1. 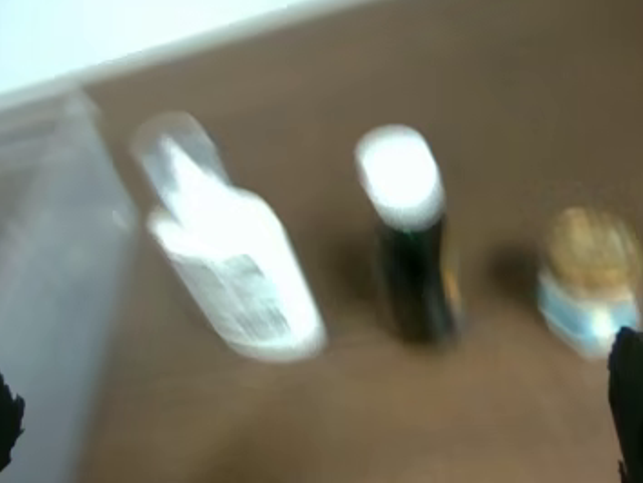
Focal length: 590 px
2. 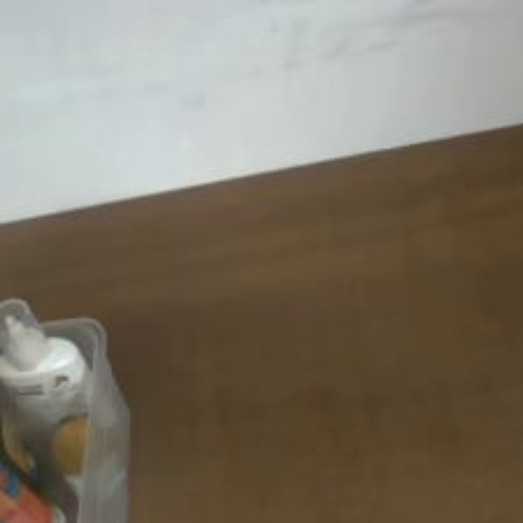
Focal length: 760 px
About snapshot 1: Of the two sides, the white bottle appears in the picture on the left.
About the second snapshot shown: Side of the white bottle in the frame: left.
